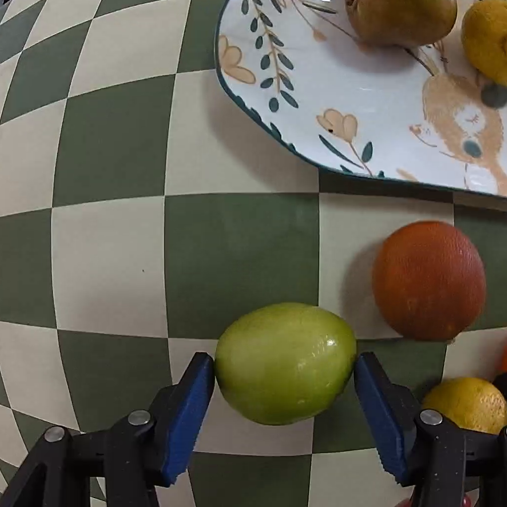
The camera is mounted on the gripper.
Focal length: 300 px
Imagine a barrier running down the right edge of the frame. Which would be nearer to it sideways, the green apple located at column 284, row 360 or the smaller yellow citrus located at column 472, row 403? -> the smaller yellow citrus
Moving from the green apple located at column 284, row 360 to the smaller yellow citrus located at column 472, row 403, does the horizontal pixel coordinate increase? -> yes
